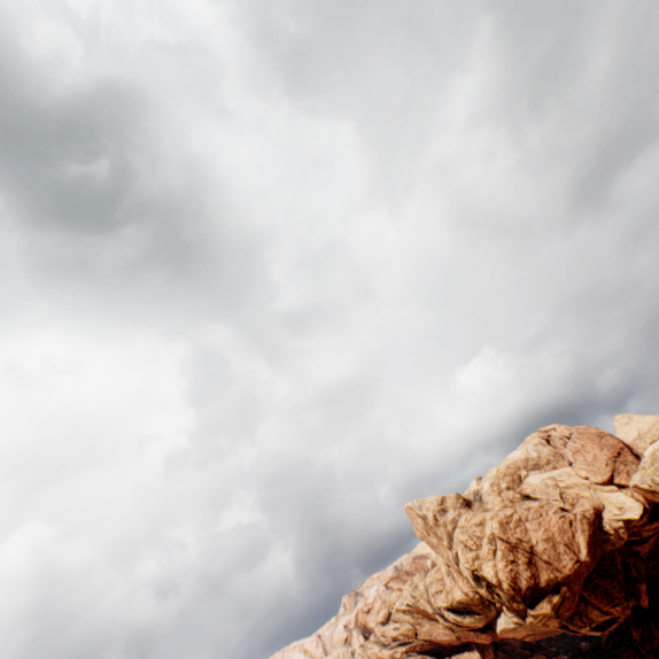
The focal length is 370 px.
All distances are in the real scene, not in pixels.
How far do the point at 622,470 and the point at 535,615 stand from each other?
1217 inches

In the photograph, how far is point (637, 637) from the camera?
64.7m

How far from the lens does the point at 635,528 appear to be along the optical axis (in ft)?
212

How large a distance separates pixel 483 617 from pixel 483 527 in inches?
1026

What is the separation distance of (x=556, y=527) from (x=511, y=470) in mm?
17422

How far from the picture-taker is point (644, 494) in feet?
203

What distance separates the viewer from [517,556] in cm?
6087

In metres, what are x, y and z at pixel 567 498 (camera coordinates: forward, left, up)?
(67.92, -45.66, -31.65)

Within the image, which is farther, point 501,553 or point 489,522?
point 489,522

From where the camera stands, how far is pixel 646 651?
6191cm

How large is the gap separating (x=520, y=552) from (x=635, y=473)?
24.2 meters

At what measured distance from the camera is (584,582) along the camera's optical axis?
63295 mm

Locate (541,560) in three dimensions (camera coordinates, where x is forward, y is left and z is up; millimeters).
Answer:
(59904, -35893, -38147)

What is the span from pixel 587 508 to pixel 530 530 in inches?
455

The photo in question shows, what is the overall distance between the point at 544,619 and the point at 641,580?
1808 centimetres

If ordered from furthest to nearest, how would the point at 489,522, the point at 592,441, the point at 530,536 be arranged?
the point at 592,441 → the point at 489,522 → the point at 530,536

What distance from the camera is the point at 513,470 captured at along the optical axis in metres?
78.2

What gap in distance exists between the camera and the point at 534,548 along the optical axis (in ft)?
199

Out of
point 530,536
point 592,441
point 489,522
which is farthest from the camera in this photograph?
point 592,441

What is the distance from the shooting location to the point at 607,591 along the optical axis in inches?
2437

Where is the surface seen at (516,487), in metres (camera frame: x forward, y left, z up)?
(76.26, -40.29, -33.03)

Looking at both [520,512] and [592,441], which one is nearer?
[520,512]

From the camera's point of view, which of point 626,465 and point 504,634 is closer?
point 626,465
